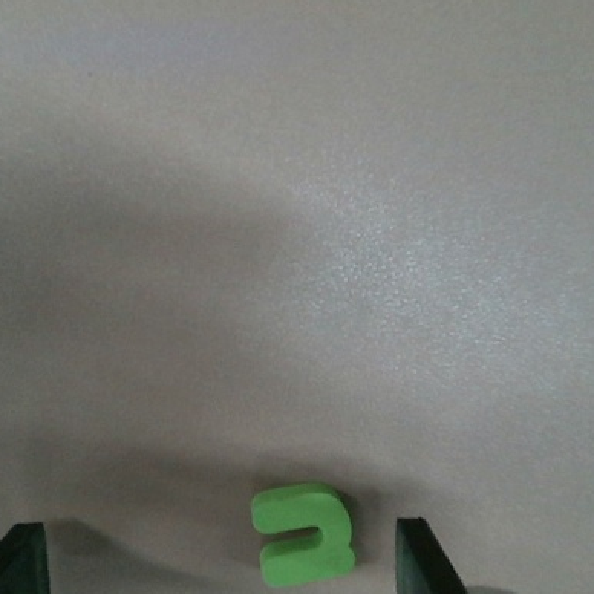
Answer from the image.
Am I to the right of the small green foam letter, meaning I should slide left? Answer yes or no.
no
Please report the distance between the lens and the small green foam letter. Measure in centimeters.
14.9 centimeters
